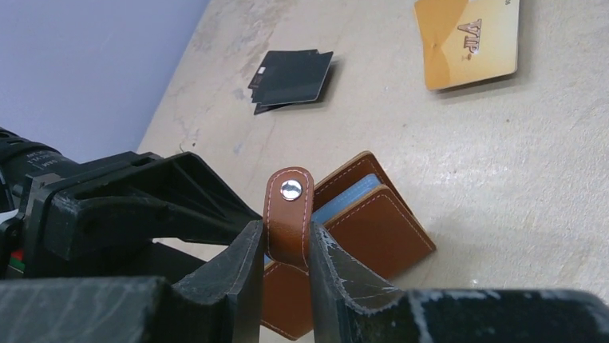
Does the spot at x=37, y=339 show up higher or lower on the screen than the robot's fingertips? lower
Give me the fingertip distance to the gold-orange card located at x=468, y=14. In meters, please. 0.208 meters
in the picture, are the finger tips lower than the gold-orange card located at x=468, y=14 yes
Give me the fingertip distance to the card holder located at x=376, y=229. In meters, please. 0.048 meters
